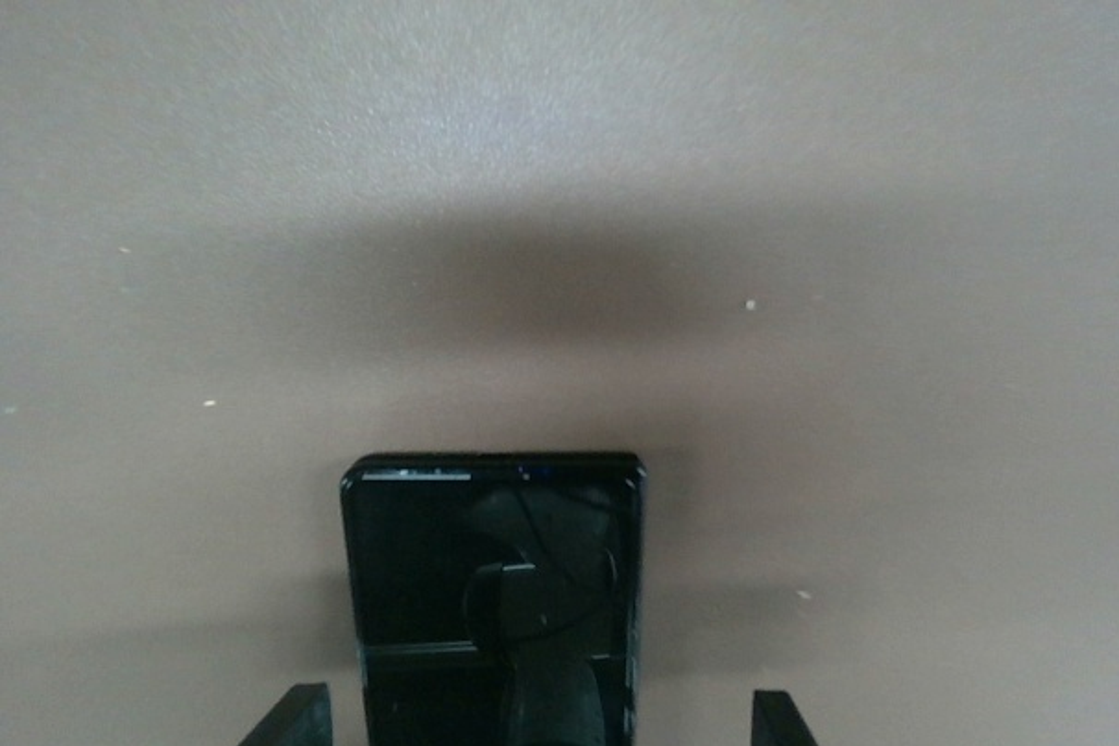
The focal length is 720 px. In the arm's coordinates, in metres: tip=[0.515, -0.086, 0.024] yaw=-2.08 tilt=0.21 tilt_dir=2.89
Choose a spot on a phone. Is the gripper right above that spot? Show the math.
Phone: pixel (495, 647)
Spot straight below the gripper: (548, 661)
Offset right in the image ≈ -0.013 m
Offset up in the image ≈ 0.004 m
Image right, in the arm's axes = (cos(yaw), sin(yaw)) = (cos(-2.08), sin(-2.08)) = (-0.487, -0.873)
Image up, in the arm's axes = (-sin(yaw), cos(yaw)) = (0.873, -0.487)
Move = offset right · image right + offset up · image up = -0.013 · (-0.487, -0.873) + 0.004 · (0.873, -0.487) = (0.010, 0.009) m
Goal = tip + move = (0.515, -0.086) + (0.010, 0.009) = (0.525, -0.077) m
Distance to move = √(0.010² + 0.009²) = 0.013 m
Lined up (within 0.02 m)? 0.013 < 0.02, so yes
